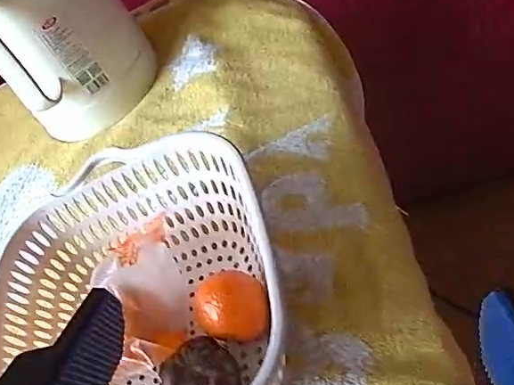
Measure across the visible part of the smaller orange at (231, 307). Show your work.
Actual size ≈ 3.5 cm
Endpoints: (231, 270), (231, 340)
Size in pixels = 340 - 270 = 70 px
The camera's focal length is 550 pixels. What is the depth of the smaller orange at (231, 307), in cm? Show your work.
Distance from the camera = focal length * actual size / size in pixels = 550 * 3.5 / 70 = 27.5 cm
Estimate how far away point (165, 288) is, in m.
0.27
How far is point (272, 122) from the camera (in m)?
0.39
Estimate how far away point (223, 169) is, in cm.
28.9
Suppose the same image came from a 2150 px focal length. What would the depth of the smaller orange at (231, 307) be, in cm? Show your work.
Distance from the camera = focal length * actual size / size in pixels = 2150 * 3.5 / 70 = 107.5 cm
